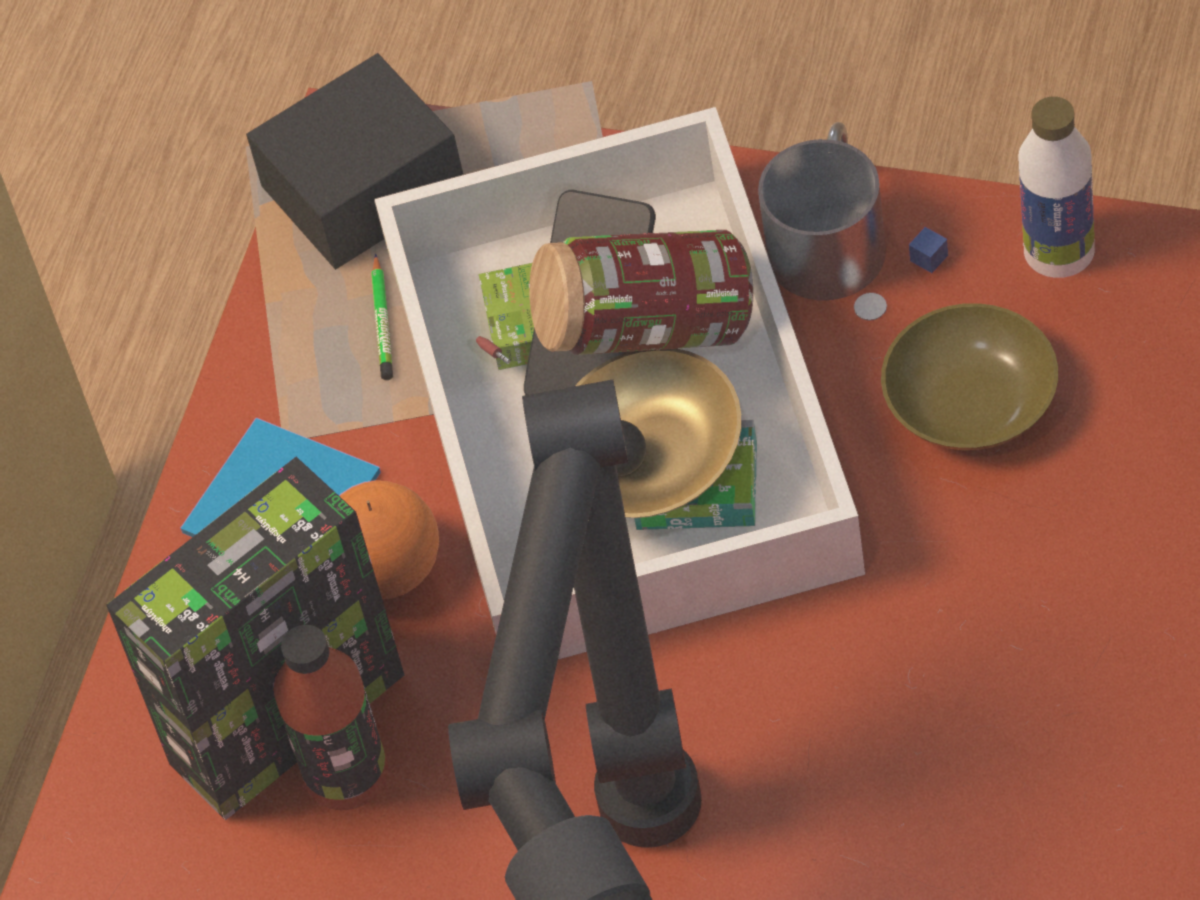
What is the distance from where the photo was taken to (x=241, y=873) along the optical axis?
9.575ft

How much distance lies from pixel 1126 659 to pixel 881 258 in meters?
0.38

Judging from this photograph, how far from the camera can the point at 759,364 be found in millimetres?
3104

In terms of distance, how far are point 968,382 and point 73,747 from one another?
68.8cm

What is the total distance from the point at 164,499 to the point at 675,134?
0.46 meters

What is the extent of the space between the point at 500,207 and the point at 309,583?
442 mm

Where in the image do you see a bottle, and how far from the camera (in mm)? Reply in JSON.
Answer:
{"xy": [1056, 192], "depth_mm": 3038}

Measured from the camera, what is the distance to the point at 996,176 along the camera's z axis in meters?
4.01

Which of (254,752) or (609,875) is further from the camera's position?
(254,752)

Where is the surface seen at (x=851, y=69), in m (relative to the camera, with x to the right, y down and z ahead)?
(0.241, -0.365, 4.100)

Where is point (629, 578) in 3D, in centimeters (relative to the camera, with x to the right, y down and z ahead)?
(1.9, 8.2, 274.4)

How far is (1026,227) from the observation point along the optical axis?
309.5cm

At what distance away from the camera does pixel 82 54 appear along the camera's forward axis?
422.5cm

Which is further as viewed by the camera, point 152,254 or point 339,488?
point 152,254

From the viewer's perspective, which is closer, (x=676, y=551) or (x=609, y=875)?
(x=609, y=875)

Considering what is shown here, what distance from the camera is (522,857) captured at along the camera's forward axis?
8.447 feet

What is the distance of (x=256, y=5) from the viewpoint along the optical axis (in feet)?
13.89

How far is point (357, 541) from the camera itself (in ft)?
9.34
